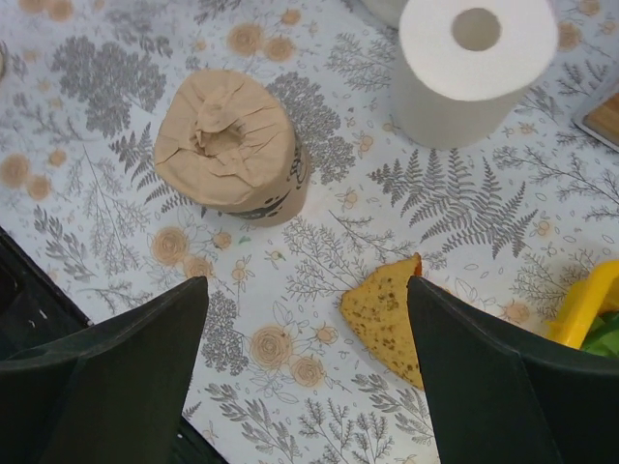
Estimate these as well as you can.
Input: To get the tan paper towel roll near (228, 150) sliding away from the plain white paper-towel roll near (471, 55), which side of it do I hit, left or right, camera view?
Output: Right
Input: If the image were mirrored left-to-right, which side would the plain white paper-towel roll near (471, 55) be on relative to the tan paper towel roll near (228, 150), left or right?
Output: Left
